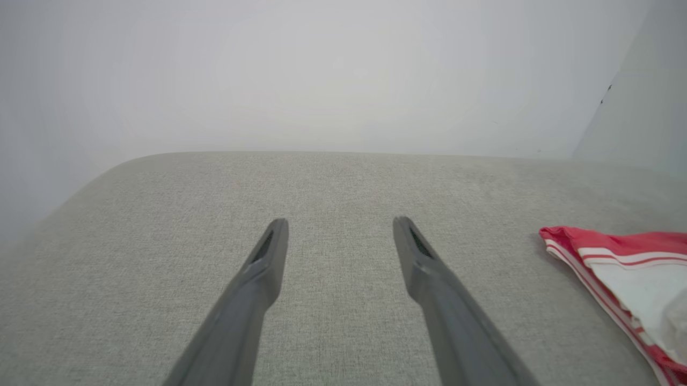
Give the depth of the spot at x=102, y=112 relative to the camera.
55.6 cm.
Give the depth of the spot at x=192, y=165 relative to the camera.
40.9 cm.
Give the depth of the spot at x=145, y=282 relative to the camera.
22.2 cm.
